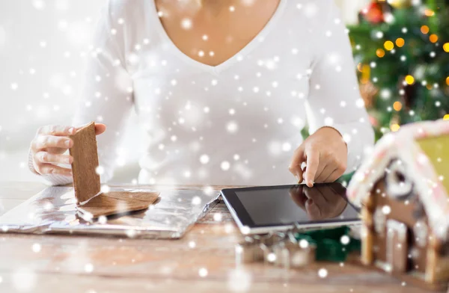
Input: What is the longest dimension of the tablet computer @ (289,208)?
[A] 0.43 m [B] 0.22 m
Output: B
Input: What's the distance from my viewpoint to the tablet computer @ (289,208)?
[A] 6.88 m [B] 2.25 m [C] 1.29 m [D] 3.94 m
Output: C
